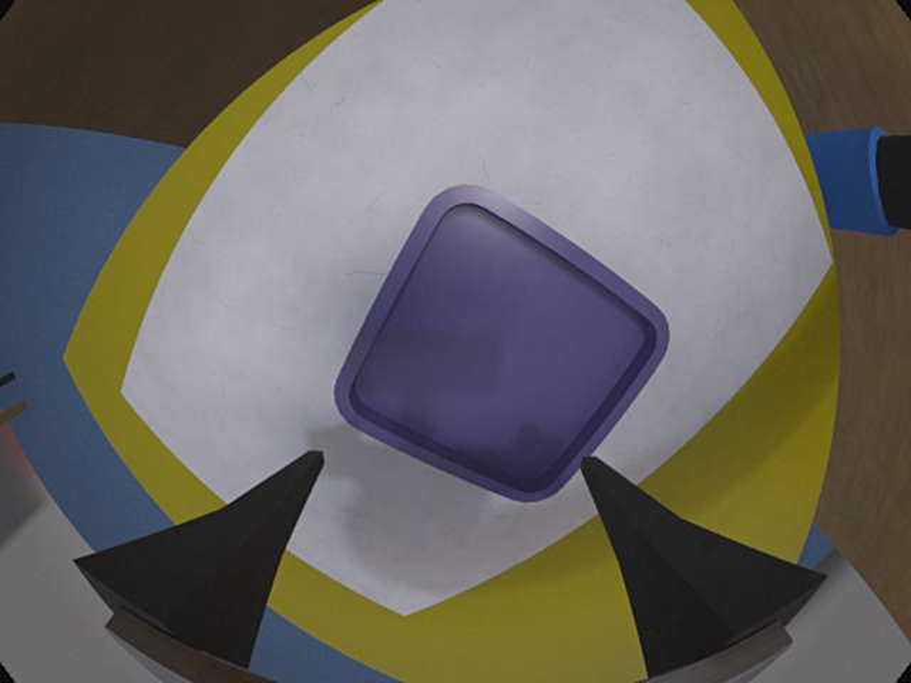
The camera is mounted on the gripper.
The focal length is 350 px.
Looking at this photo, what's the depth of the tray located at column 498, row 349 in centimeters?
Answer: 14.6 centimetres
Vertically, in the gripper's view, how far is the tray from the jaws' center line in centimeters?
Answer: up 1.6 centimetres
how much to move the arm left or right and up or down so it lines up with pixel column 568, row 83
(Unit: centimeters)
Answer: right 4.9 centimetres, up 13.4 centimetres
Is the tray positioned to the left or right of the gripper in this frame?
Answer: right
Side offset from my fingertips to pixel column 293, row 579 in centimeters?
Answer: left 13.0 centimetres
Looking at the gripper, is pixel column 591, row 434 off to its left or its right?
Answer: right
